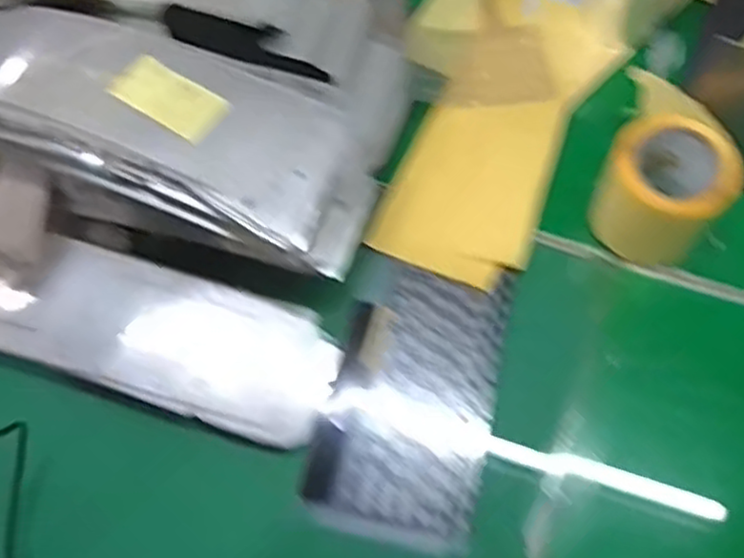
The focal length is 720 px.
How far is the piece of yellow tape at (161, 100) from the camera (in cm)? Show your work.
Opposite edges: (123, 72), (216, 126)
Actual size ≈ 9.1 cm
Apparent size = √((216 - 123)² + (126 - 72)²) = 108 px
Distance = focal length · actual size / apparent size = 720 · 9.1 / 108 = 60.7 cm
